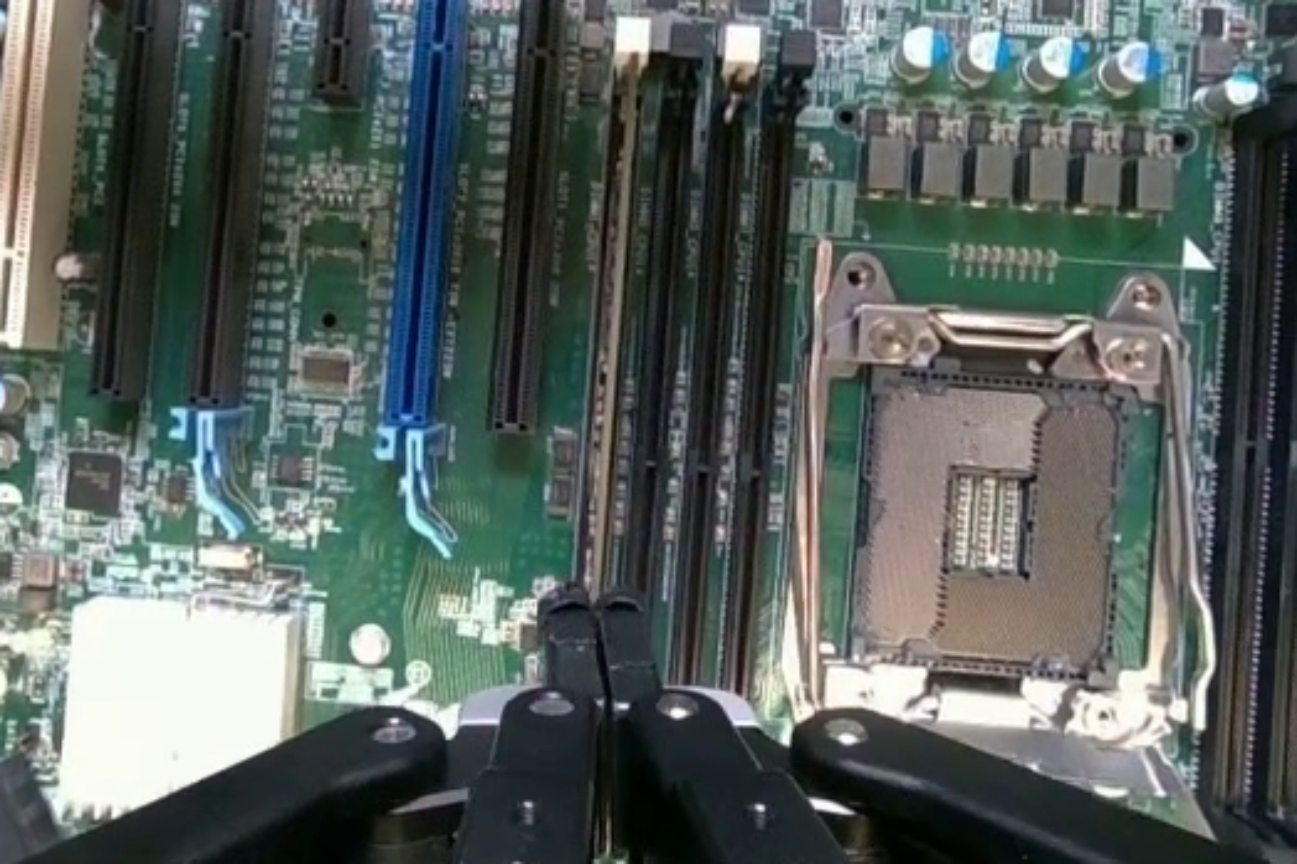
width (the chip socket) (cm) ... 4.9
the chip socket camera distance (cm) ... 19.3
